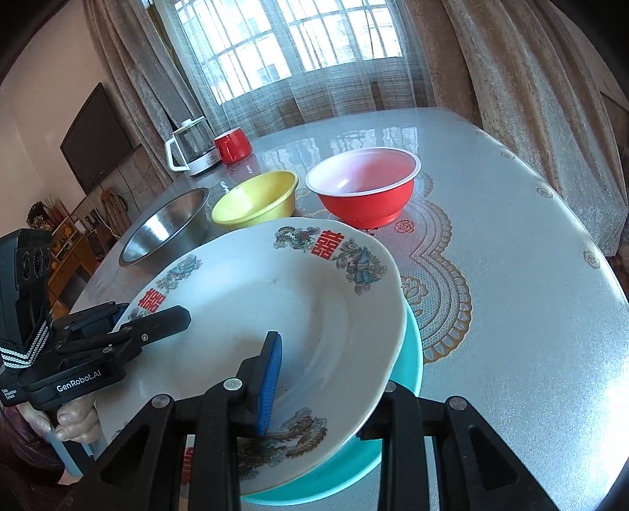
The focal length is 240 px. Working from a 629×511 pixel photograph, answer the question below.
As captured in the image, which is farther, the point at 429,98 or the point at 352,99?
the point at 352,99

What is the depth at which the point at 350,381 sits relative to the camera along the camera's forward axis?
8.7cm

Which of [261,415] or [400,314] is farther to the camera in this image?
[400,314]

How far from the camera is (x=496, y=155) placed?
272mm

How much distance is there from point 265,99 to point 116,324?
1086 millimetres

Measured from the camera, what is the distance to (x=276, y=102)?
2.924ft

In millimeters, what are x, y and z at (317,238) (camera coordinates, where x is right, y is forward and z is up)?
(5, 164, 24)

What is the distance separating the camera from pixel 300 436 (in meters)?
0.073

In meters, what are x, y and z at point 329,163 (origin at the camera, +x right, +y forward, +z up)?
(0.023, 0.254, 0.126)

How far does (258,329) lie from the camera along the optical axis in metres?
0.154

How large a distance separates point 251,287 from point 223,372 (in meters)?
0.068

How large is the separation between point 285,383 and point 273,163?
0.466m

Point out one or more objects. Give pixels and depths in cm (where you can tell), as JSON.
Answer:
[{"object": "teal plate", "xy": [411, 365], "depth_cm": 12.1}, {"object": "table", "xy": [511, 275], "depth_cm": 14.6}, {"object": "TV", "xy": [98, 137]}]

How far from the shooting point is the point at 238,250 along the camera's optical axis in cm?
19.2

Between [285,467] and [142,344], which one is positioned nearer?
[285,467]

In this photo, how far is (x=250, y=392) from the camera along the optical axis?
7.6cm

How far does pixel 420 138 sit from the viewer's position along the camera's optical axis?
0.371 meters

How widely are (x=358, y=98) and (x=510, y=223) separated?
2.981 ft
